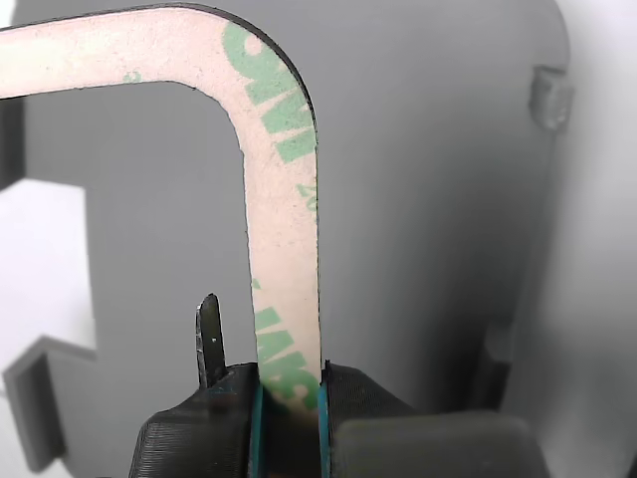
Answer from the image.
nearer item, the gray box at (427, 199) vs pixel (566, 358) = The gray box at (427, 199).
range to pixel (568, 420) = 25.8 cm.
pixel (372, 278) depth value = 20.4 cm.
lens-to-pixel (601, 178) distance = 21.3 cm.
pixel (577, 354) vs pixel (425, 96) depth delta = 6.8 cm.
